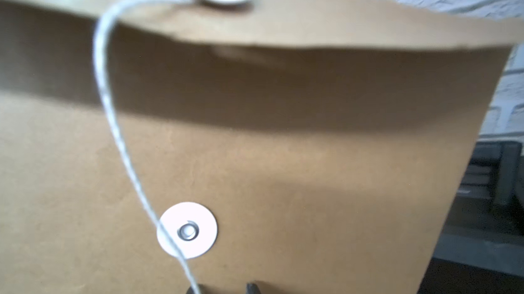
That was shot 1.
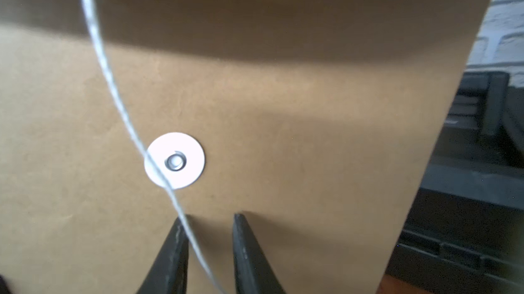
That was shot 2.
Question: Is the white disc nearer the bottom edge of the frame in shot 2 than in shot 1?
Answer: No.

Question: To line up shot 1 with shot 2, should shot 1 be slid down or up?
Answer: Up.

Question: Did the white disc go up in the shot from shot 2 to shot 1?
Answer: No.

